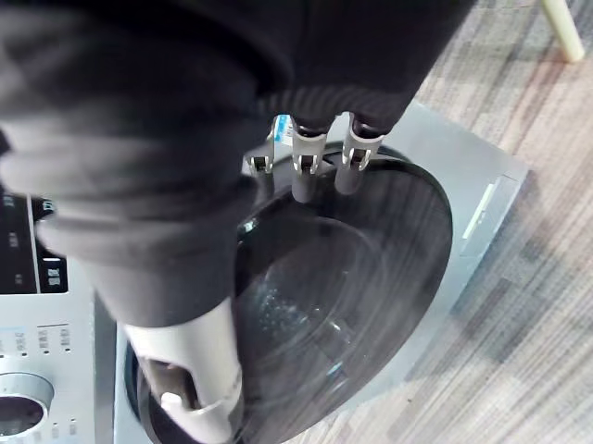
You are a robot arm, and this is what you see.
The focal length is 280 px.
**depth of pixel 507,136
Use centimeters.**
Its depth is about 55.4 cm.

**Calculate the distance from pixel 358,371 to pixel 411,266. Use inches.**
Looks like 7.6 in.

